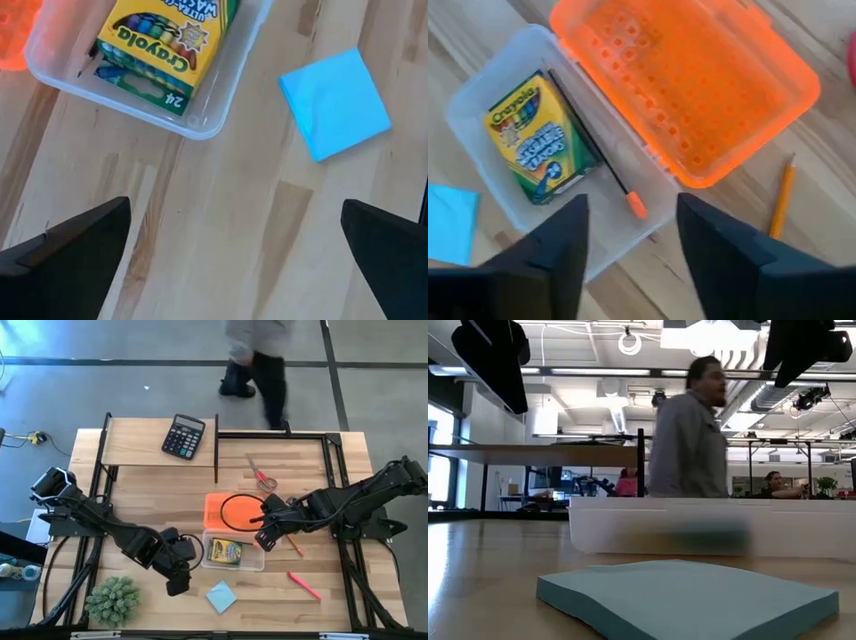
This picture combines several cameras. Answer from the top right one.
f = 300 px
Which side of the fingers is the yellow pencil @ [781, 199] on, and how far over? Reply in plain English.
Close to 13.5cm to the right.

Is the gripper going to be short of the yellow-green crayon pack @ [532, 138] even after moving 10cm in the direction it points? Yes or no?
yes

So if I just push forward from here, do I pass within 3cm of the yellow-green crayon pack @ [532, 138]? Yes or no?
no

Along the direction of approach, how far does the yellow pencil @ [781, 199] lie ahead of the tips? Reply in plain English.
Close to 12.9cm.

